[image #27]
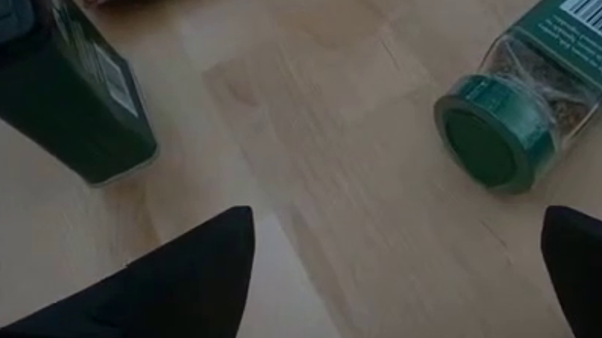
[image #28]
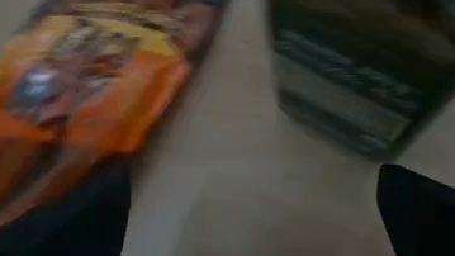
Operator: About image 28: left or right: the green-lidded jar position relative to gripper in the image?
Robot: Right.
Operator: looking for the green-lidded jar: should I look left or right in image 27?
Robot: Right.
